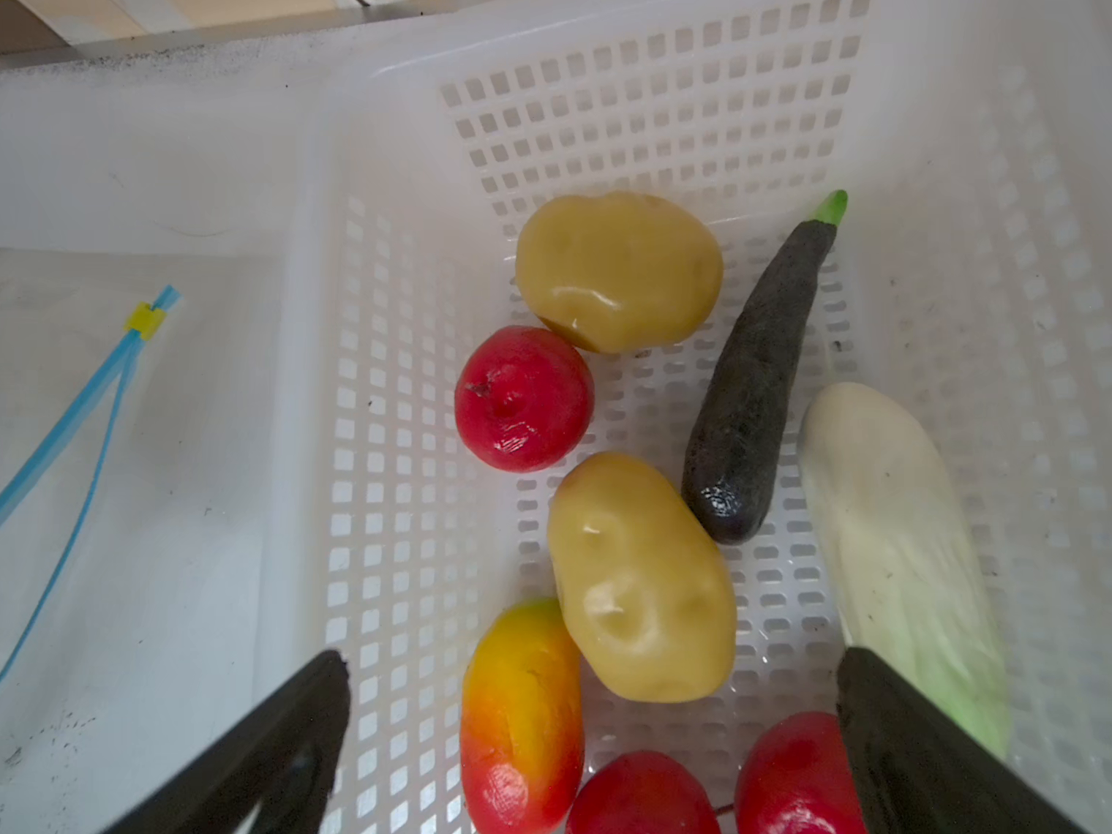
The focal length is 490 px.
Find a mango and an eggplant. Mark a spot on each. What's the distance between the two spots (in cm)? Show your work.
Mango: pixel (520, 724), depth ≈ 18.4 cm
Eggplant: pixel (756, 397), depth ≈ 20.0 cm
Difference across the image ≈ 14.8 cm
Depth difference = 20.0 - 18.4 = 1.6 cm
Straight-line distance = sqrt(difference across the image^2 + depth difference^2) = sqrt(14.8^2 + 1.6^2) = 14.9 cm
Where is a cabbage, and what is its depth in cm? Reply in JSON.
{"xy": [893, 551], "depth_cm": 17.2}
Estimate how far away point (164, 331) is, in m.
0.312
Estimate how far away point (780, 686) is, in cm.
21.2
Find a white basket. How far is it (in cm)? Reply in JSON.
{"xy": [650, 86], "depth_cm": 19.7}
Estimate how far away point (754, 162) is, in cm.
22.6
